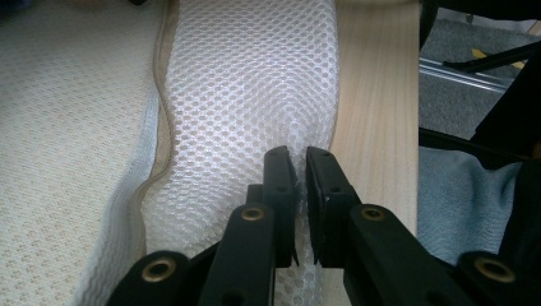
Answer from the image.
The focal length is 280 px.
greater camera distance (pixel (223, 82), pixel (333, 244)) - pixel (223, 82)
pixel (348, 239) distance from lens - 72 mm
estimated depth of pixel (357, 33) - 167 mm
